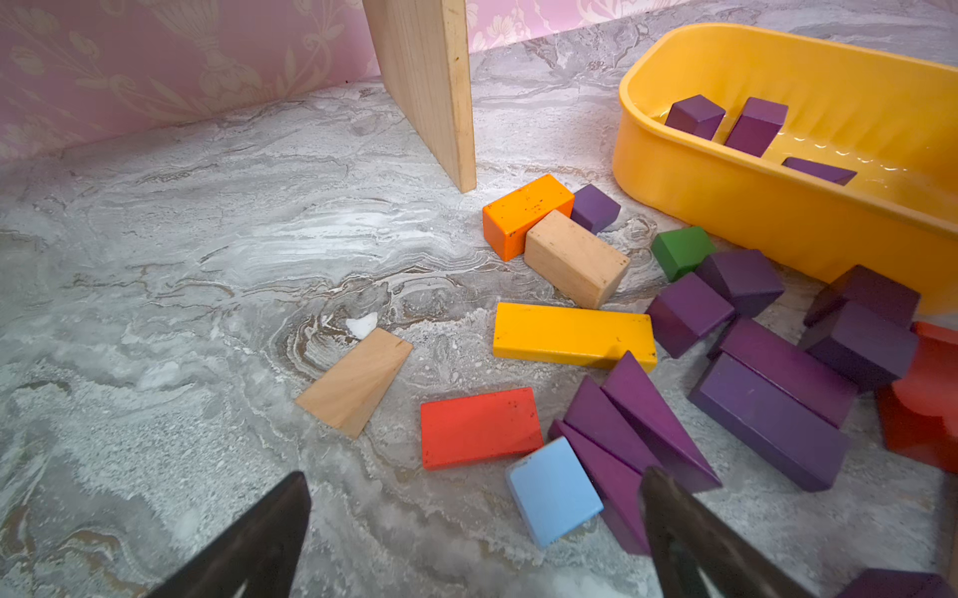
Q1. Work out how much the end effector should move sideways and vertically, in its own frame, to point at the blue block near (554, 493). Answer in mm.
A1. The gripper should go 33 mm to the right and 46 mm down.

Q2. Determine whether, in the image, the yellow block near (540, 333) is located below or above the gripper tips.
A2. In the image, the yellow block near (540, 333) is above the gripper tips.

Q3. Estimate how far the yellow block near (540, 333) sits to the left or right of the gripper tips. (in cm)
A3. 4 cm to the right, approximately.

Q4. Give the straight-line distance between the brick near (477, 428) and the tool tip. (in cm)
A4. It measures 8 cm.

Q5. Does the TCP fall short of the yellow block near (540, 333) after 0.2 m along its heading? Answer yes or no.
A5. no

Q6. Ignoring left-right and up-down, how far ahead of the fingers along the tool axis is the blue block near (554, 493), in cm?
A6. That'd be 3 cm.

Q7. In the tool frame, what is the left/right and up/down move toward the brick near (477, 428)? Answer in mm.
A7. To line the gripper up with the brick near (477, 428) in its own frame, it should move 1 mm to the right and 46 mm down.

